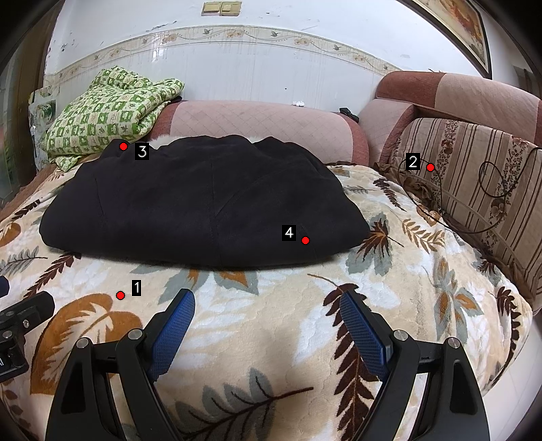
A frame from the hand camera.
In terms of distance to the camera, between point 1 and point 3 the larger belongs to point 3.
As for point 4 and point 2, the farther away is point 2.
